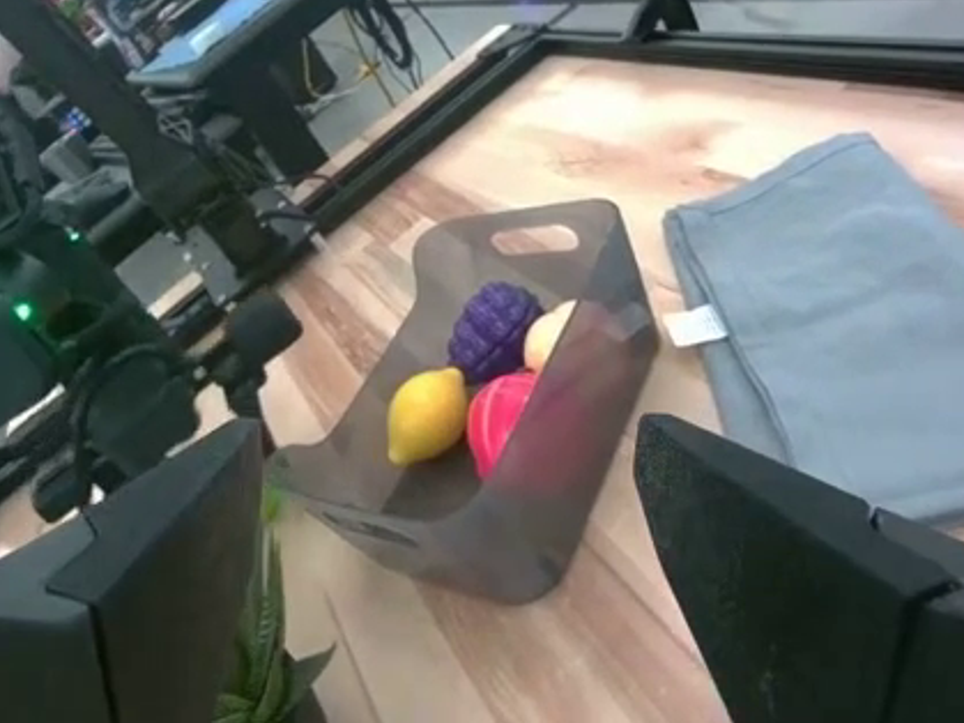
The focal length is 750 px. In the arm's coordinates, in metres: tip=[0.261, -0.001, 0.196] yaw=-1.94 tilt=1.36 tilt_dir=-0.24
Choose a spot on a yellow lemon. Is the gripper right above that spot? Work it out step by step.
Yellow lemon: pixel (426, 411)
Going straight down, the gripper lands: below the picture
Gap right in the picture ~ -0.090 m
Gap up in the picture ~ 0.226 m
Picture right, in the arm's axes = (cos(yaw), sin(yaw)) = (cos(-1.94), sin(-1.94)) = (-0.361, -0.933)
Picture up, in the arm's axes = (-sin(yaw), cos(yaw)) = (0.933, -0.361)
Move = gap right * picture right + gap up * picture up = -0.090 * (-0.361, -0.933) + 0.226 * (0.933, -0.361) = (0.243, 0.002) m
Goal = tip + move = (0.261, -0.001) + (0.243, 0.002) = (0.504, 0.001) m
Distance to move = sqrt(0.243**2 + 0.002**2) = 0.243 m
Lined up (within 0.02 m)? 0.243 >= 0.02, so no
